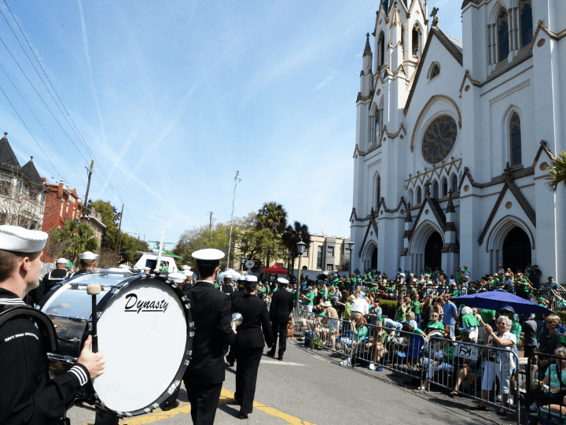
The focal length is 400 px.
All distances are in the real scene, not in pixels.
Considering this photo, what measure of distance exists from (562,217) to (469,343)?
14.9 meters

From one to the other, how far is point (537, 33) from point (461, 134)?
767 centimetres

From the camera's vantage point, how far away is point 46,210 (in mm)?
27834

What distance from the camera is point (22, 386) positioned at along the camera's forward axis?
1.53 metres

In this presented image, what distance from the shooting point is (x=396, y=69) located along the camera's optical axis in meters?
35.3

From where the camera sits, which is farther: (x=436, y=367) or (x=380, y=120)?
(x=380, y=120)

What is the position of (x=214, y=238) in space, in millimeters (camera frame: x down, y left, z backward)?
(3945, 10633, -61236)

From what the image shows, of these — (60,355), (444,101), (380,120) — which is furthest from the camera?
(380,120)

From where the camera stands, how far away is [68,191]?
40549 millimetres

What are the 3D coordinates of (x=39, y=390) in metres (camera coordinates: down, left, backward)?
(0.77, 1.05, -1.67)

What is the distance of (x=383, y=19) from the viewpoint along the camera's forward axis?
38122 millimetres

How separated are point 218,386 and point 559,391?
4.98m

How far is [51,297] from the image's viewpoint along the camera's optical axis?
348cm

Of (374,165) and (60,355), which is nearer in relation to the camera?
(60,355)

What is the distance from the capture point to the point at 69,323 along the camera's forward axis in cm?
318

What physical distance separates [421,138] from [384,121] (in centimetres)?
438

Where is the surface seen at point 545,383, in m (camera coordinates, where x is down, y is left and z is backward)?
(2.62, -4.02, -6.37)

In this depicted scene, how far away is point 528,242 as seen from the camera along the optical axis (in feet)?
73.8

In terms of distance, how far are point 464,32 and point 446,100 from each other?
14.9 feet

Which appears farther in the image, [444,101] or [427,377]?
[444,101]

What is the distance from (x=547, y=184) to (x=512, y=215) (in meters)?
3.08

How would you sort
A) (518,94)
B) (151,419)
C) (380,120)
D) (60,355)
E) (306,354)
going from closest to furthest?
(60,355) → (151,419) → (306,354) → (518,94) → (380,120)

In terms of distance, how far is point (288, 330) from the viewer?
14.5 meters
